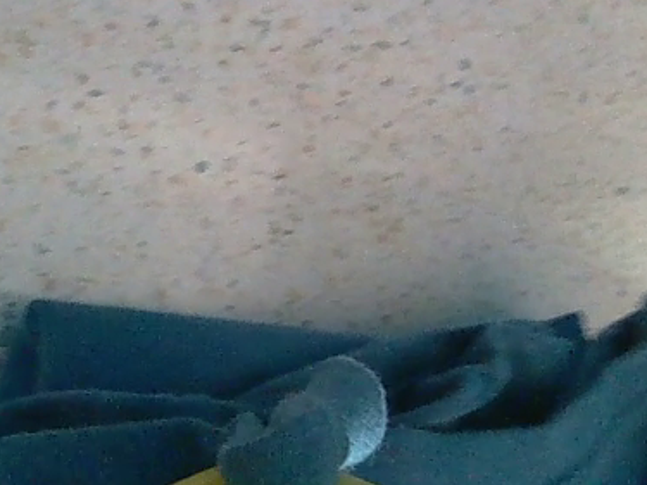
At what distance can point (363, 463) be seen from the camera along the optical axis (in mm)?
120

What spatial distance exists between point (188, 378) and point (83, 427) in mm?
24

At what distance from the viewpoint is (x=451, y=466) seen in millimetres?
131

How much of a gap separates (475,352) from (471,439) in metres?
0.025

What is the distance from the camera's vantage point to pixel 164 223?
0.538 feet

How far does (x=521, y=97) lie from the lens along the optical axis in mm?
255

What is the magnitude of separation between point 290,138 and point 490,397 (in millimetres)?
88

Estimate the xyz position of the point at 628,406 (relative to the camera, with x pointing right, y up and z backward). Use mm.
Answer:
(75, -40, -169)

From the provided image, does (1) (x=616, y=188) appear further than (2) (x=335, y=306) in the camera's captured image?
Yes

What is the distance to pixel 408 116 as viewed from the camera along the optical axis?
0.217 m

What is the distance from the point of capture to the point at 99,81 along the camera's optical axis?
0.154m

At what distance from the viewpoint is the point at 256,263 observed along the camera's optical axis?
7.11 inches

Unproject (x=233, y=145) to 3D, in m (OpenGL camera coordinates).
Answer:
(-0.024, 0.025, -0.177)

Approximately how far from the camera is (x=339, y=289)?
0.651 ft

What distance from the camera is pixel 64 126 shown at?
0.149 metres

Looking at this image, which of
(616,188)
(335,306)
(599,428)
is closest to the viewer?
(599,428)

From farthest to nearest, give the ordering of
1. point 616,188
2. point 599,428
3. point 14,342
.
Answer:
point 616,188 > point 599,428 > point 14,342

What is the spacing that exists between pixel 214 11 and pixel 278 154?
0.041 metres

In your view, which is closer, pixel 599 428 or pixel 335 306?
pixel 599 428

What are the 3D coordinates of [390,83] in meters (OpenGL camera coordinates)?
(0.021, 0.049, -0.213)

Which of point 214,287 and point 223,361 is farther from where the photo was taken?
point 214,287

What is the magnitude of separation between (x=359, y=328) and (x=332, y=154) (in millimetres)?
53

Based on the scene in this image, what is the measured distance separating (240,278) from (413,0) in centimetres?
10.9
